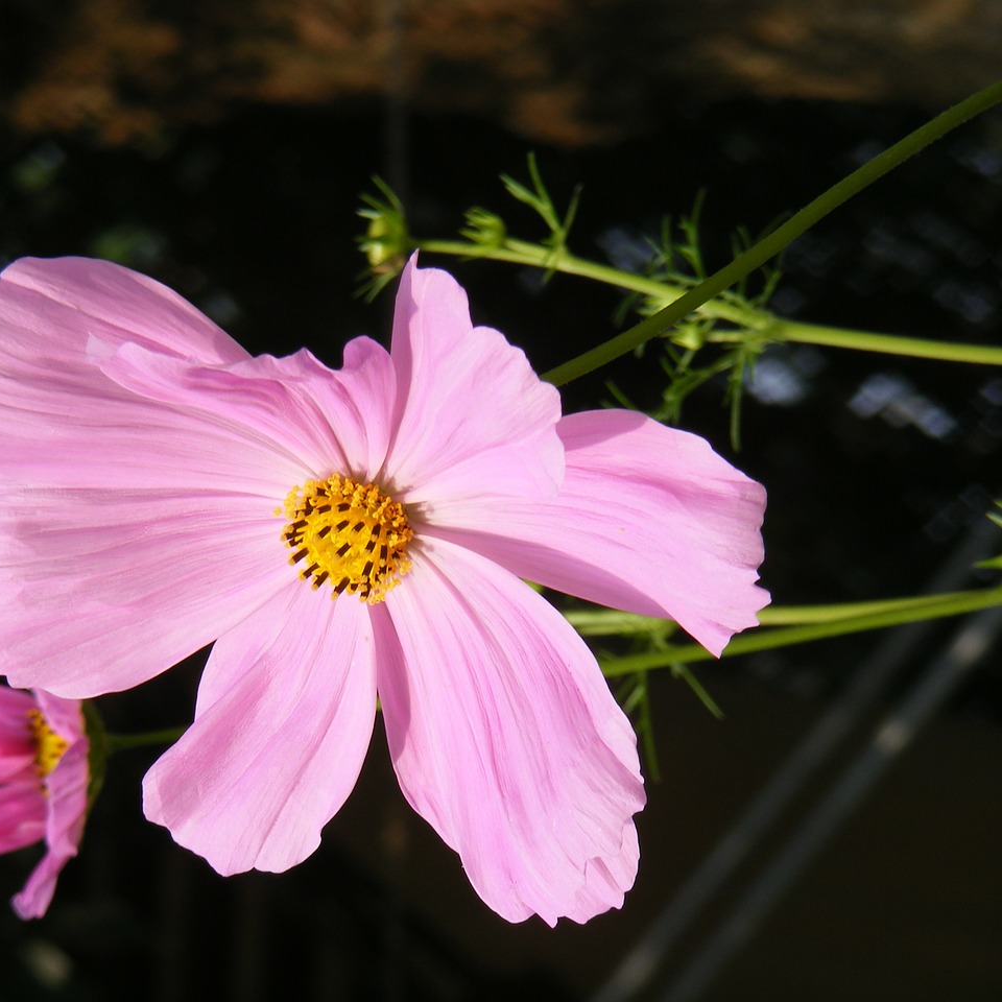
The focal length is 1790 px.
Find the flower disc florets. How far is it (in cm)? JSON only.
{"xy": [348, 535], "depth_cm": 16.7}
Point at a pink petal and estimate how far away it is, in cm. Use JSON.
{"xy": [506, 738], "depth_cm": 16.0}
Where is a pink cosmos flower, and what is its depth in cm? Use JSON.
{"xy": [329, 566], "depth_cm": 16.8}
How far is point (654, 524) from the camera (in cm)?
14.2
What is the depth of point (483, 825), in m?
0.154
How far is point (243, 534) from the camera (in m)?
0.177
